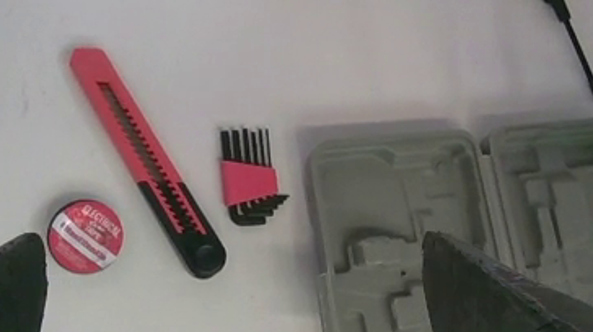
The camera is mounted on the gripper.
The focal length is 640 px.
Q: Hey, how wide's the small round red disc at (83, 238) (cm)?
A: 4.2 cm, roughly.
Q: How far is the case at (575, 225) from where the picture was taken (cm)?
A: Looks like 43.4 cm.
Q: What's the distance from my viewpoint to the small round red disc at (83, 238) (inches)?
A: About 14.2 in.
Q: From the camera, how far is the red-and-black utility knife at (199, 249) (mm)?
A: I'd say 370 mm.
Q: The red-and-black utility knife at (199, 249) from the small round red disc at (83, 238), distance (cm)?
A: 6.6 cm
